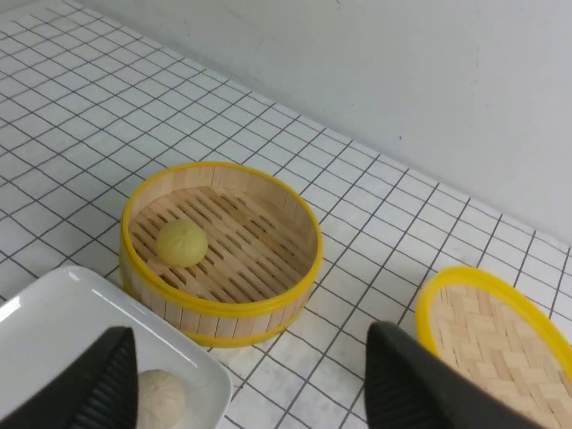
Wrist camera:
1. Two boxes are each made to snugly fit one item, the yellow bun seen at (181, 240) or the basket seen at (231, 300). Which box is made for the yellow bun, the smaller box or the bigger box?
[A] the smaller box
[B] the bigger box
[A]
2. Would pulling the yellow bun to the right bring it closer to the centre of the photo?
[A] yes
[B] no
[A]
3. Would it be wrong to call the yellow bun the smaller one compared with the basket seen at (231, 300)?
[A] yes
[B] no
[B]
